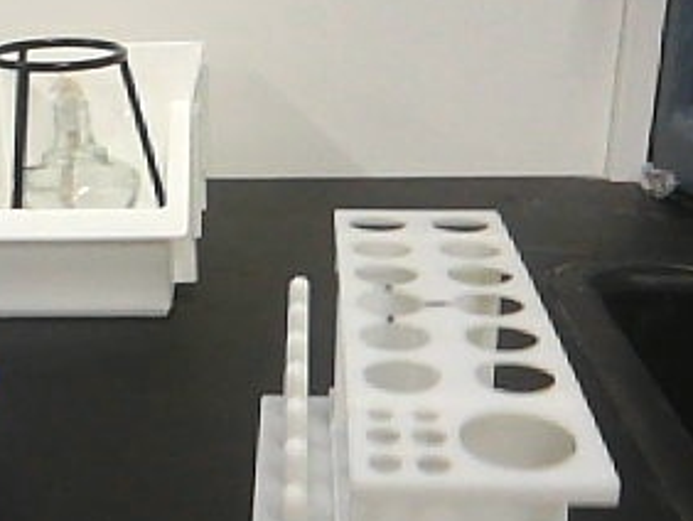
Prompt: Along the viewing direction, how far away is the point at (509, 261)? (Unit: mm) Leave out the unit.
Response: 470

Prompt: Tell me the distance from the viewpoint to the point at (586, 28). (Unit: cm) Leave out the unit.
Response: 88.9

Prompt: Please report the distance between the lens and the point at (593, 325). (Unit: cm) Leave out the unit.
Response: 65.8

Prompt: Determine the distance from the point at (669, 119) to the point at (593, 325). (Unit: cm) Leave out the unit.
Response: 26.8

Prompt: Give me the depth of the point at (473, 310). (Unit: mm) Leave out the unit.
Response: 437

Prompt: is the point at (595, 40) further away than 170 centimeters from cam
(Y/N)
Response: N

